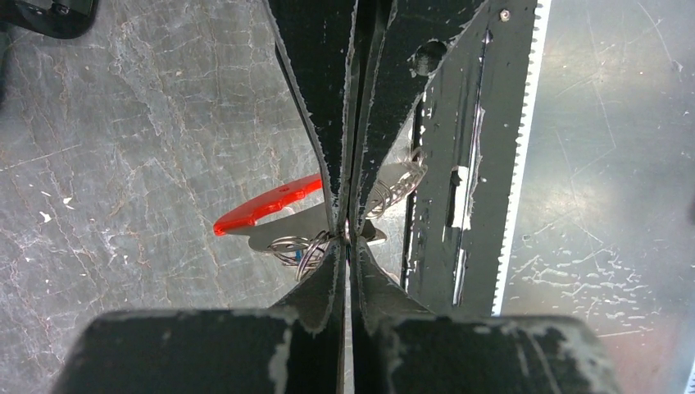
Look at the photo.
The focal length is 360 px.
Q1. Estimate how far from the lens pixel (516,122) is.
A1. The depth at pixel (516,122) is 385 millimetres.

Q2. Tell which is farther away: pixel (564,30) or pixel (388,117).
A2. Between pixel (564,30) and pixel (388,117), the more distant from the lens is pixel (564,30).

Q3. Checking: how far is pixel (488,185) from my camera right now?
A3. Pixel (488,185) is at a depth of 397 millimetres.

